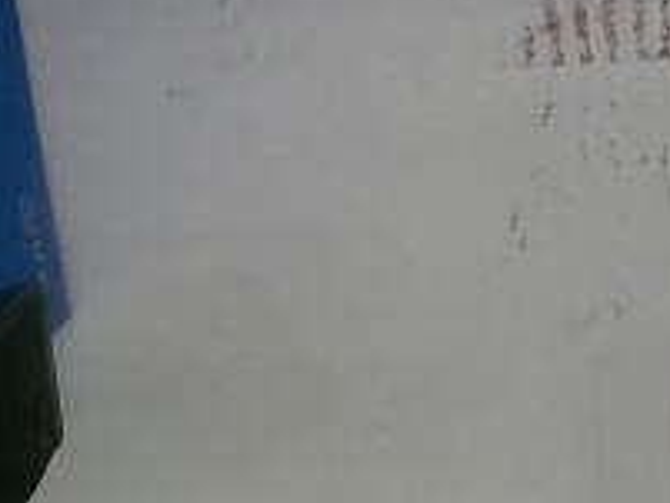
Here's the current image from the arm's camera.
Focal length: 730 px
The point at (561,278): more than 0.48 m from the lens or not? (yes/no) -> no
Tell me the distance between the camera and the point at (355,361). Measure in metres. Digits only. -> 0.30
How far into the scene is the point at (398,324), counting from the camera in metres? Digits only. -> 0.30
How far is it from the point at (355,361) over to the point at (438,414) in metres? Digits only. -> 0.04
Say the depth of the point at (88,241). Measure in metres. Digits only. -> 0.28
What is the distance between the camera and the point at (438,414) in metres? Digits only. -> 0.31
